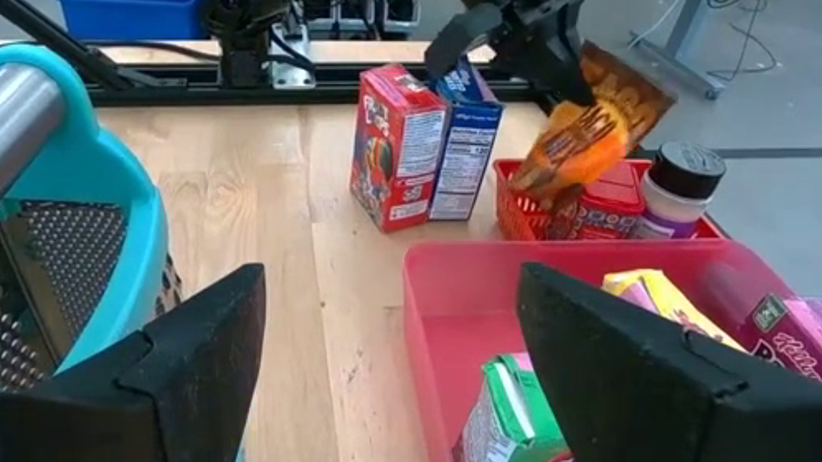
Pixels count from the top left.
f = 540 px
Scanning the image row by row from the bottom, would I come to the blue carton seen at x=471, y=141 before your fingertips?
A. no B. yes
A

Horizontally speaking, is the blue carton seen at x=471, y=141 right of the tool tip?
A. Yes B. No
A

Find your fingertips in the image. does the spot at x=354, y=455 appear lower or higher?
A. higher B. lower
B

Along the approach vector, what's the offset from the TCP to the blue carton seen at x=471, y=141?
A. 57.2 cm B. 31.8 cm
B

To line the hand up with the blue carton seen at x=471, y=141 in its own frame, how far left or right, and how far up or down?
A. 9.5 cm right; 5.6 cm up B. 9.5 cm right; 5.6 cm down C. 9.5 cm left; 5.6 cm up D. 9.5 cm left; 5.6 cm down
B

